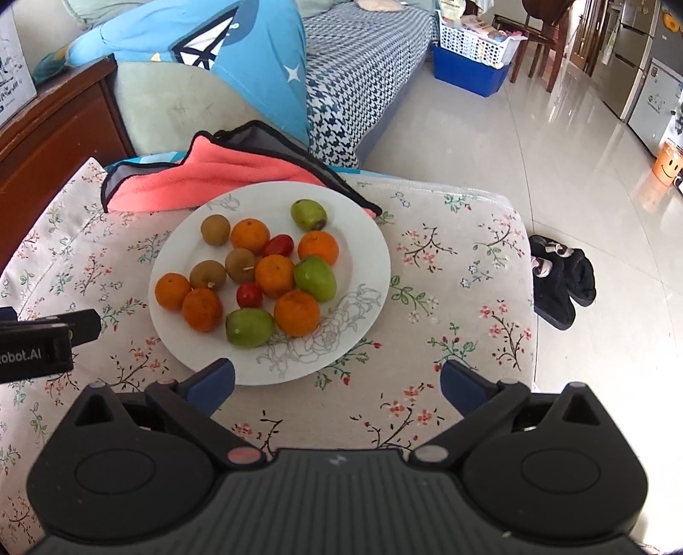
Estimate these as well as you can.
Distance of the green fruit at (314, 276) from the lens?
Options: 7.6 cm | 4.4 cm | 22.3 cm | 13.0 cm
22.3 cm
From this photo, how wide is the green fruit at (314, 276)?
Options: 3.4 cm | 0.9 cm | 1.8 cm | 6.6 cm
3.4 cm
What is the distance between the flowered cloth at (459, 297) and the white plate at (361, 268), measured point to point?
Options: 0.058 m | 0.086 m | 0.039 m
0.086 m
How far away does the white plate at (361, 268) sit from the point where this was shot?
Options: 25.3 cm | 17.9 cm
25.3 cm
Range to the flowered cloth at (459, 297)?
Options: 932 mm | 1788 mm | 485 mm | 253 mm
253 mm
